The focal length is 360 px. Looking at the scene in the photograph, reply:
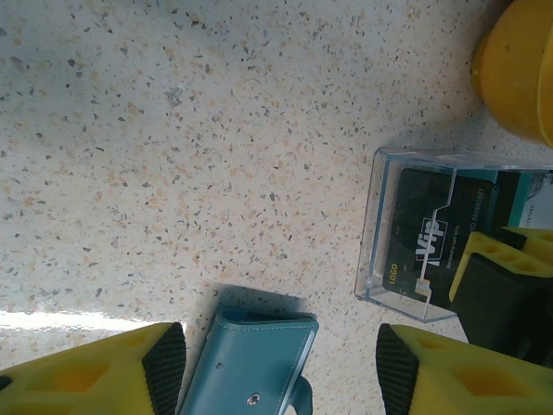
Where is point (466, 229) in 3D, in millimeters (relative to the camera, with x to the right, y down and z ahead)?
(117, 14, 222)

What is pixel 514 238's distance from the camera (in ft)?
0.647

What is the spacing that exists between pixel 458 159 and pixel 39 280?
244 mm

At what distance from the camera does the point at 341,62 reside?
0.199 metres

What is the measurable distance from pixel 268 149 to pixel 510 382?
14.7 centimetres

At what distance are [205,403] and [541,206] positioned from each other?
244mm

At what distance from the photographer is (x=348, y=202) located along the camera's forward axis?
0.230 m

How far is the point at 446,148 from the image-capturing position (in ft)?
0.880

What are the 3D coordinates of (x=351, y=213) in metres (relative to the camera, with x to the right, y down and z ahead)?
(0.048, 0.004, 0.234)

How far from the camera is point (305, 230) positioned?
0.715 feet

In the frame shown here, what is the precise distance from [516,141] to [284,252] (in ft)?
0.812

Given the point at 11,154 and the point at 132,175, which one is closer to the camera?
the point at 11,154

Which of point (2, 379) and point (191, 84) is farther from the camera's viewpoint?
point (191, 84)

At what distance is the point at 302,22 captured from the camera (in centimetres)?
17.9

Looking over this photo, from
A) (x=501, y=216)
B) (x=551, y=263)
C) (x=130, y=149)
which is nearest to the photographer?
(x=130, y=149)

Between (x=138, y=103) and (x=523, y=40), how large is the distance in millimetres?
212

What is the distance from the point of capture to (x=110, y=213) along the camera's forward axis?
0.157 m

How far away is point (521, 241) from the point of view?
0.633 ft

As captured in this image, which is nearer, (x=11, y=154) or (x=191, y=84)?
(x=11, y=154)

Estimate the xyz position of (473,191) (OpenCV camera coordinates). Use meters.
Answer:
(0.120, -0.010, 0.219)

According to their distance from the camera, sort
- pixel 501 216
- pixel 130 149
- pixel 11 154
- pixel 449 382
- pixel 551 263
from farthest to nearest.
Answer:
pixel 501 216
pixel 551 263
pixel 130 149
pixel 11 154
pixel 449 382

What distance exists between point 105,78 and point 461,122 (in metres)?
0.243

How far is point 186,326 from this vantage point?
193 mm
